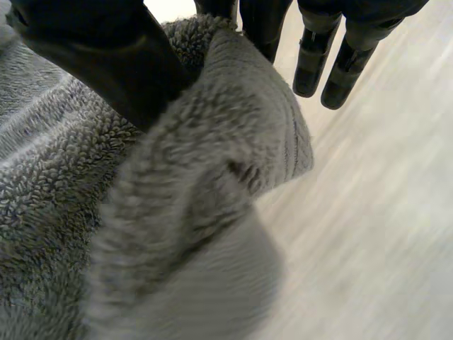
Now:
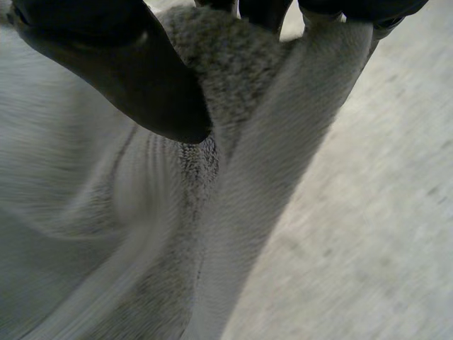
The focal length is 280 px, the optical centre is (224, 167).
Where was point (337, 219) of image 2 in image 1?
out of view
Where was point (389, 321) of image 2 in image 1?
out of view
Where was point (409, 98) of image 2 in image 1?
out of view
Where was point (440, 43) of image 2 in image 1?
out of view
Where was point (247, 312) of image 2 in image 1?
[425, 307]
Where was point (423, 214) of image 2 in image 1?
out of view
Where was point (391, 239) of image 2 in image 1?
out of view
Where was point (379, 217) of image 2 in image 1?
out of view
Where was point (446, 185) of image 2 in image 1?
out of view
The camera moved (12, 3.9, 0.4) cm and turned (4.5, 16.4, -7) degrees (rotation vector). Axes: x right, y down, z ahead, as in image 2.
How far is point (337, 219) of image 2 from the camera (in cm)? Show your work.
Match in image 1: out of view, so can't triangulate
Depth ≈ 58.2 cm
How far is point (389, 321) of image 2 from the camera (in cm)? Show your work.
Match in image 1: out of view, so can't triangulate
Depth ≈ 50.5 cm
